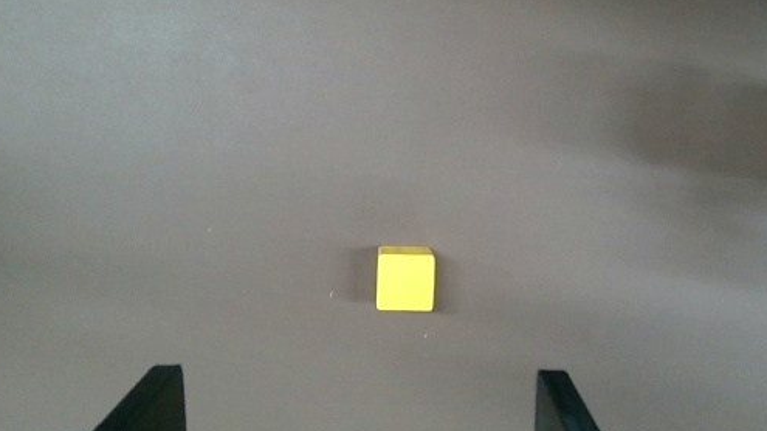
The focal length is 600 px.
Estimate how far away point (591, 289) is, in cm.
57.6
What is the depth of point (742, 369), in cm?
58.0
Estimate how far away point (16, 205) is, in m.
0.566
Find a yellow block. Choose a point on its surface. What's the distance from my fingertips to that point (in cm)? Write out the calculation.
Where the fingertips would meet: pixel (365, 385), depth ~ 16.4 cm
Yellow block: pixel (406, 268), depth ~ 52.3 cm
Forward = object depth - fingertip depth = 52.3 - 16.4 = 35.9 cm
Right of the fingertips ~ 1.2 cm
Down from the fingertips ~ 2.9 cm
Distance = sqrt(forward**2 + right**2 + down**2) = sqrt(35.9**2 + 1.2**2 + 2.9**2) = 36.0 cm
